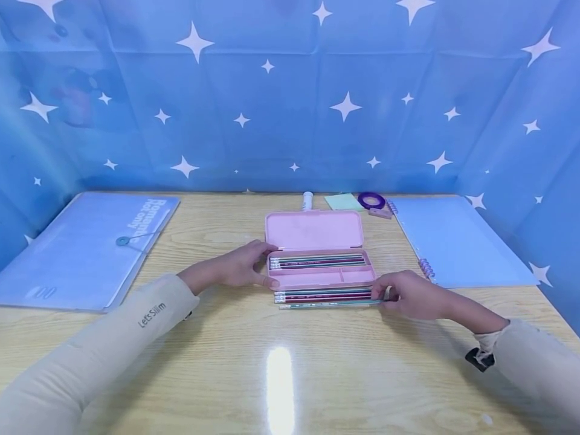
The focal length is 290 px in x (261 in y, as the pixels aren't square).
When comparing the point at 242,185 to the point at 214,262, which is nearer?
the point at 214,262

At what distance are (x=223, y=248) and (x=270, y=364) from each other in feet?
0.880

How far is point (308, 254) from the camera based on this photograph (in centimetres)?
57.1

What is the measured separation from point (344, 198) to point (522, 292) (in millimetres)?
414

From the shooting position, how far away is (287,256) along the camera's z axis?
0.570 metres

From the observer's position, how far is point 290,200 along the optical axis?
2.433 ft

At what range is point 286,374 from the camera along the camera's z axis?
0.404 m

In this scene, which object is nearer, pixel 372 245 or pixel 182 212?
pixel 372 245

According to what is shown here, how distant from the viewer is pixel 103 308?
47.3 cm

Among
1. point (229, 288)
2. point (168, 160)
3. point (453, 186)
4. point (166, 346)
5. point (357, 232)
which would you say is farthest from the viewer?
point (453, 186)

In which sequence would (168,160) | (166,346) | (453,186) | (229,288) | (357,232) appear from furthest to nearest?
(453,186) → (168,160) → (357,232) → (229,288) → (166,346)

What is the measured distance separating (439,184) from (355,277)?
0.400m

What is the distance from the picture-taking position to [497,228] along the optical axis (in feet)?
2.169

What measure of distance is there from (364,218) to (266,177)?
260 millimetres

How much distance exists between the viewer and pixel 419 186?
2.416 feet

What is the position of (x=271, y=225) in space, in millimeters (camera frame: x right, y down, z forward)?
(-37, 18, 584)

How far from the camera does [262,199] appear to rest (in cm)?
73.7

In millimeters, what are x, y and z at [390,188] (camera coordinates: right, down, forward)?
(260, -84, 738)

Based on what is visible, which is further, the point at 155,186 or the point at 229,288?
the point at 155,186

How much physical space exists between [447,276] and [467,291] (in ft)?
0.143

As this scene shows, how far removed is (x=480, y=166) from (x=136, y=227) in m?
0.805

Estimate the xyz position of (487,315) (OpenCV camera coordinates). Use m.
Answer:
(0.253, 0.139, 0.363)

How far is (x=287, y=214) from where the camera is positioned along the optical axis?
58.6cm
